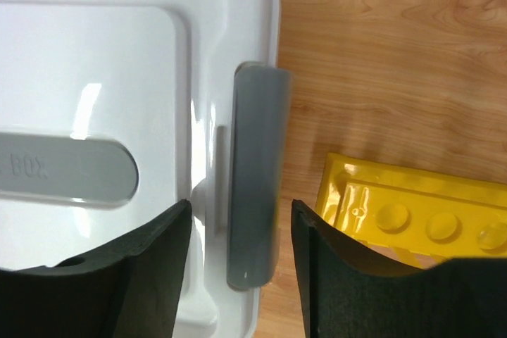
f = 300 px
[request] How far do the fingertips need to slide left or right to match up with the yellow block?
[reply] Should be 12.7 cm right.
